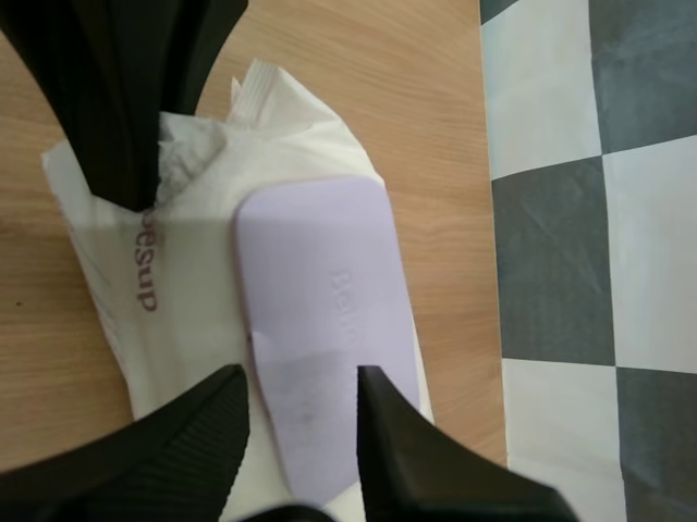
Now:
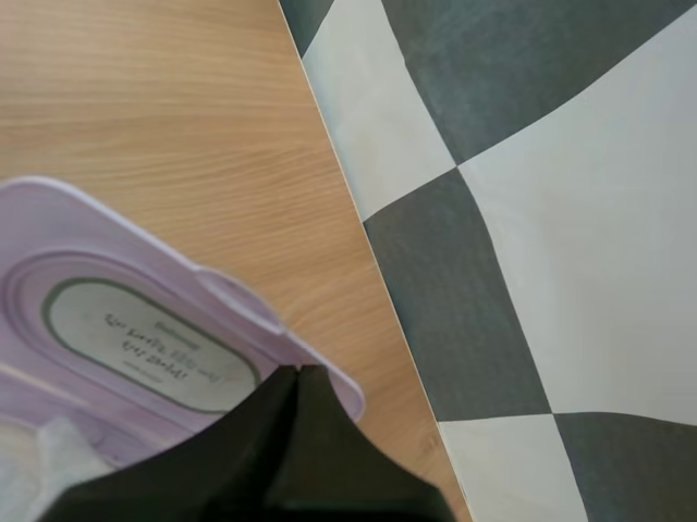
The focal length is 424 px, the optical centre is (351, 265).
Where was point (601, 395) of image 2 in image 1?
[668, 356]
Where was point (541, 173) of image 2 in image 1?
[679, 178]
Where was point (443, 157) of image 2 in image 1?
[594, 144]
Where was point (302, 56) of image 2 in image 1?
[482, 25]
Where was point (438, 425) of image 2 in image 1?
[502, 360]
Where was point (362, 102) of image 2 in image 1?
[530, 81]
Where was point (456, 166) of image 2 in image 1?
[601, 155]
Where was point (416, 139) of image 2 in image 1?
[572, 124]
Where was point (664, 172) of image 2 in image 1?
out of view
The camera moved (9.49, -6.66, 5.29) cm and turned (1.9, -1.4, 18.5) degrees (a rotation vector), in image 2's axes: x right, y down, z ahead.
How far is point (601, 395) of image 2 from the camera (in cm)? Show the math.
In image 1: (668, 356)
Lens distortion: small
Without the rotation = (668, 356) rotated by (-1.9, 1.4, -18.5) degrees = (701, 263)
Shift in y = 263 - 395 = -132 px
Pixels from centre = 263 - 265 = -2 px
Depth = (focal length × move down - pixels from centre × move ahead) / shift = (424 × (-6.66) - (-2) × 5.29) / (-132) = (-2823.84 - (-10.58)) / (-132) = -2813.26 / (-132) = 21.3 cm
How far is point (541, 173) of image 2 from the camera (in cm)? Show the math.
In image 1: (679, 178)
Lens distortion: small
Without the rotation = (679, 178) rotated by (-1.9, 1.4, -18.5) degrees = (649, 89)
Shift in x = 649 - 541 = 108 px
Pixels from centre = 649 - 351 = 298 px
Depth = (focal length × move right - pixels from centre × move ahead) / shift = (424 × 9.49 - 298 × 5.29) / 108 = (4023.76 - 1576.42) / 108 = 2447.34 / 108 = 22.7 cm
